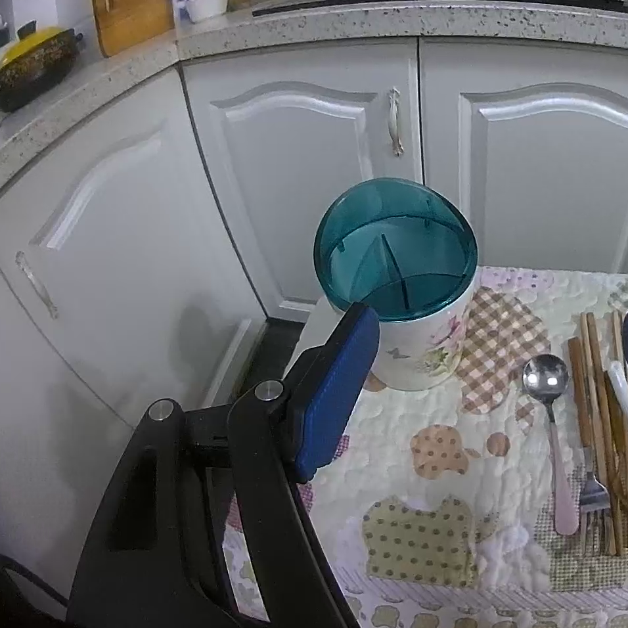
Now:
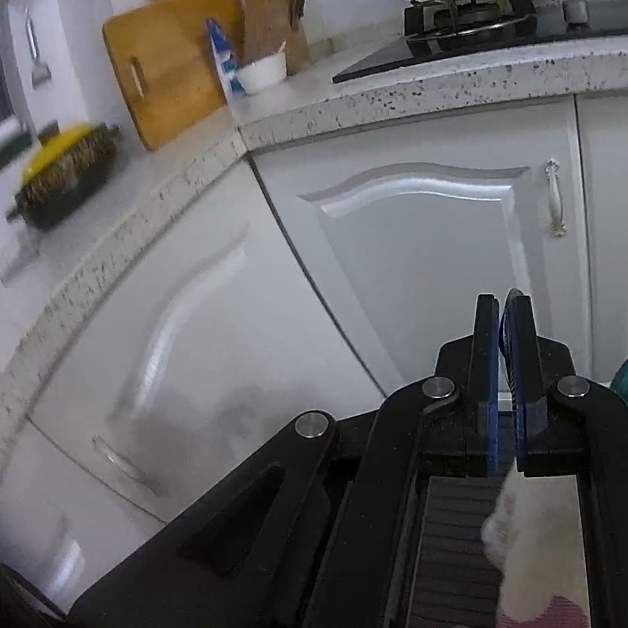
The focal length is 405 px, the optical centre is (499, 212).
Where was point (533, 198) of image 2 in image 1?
[379, 120]
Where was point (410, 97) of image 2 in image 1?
[296, 28]
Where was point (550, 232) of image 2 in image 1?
[390, 151]
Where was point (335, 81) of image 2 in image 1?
[254, 14]
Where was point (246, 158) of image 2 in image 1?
[177, 66]
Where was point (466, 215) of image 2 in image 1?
[329, 129]
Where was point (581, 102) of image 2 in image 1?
[422, 45]
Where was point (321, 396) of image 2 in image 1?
[201, 283]
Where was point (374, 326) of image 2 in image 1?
[254, 229]
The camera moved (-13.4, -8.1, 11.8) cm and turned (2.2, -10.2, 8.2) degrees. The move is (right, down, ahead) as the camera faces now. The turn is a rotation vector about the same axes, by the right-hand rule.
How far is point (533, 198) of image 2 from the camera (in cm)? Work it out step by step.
Same point in image 1: (379, 120)
Lens distortion: too large to triangulate
Depth by eye ≈ 50.0 cm
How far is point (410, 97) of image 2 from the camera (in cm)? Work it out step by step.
Same point in image 1: (296, 28)
Lens distortion: too large to triangulate
Depth by eye ≈ 41.8 cm
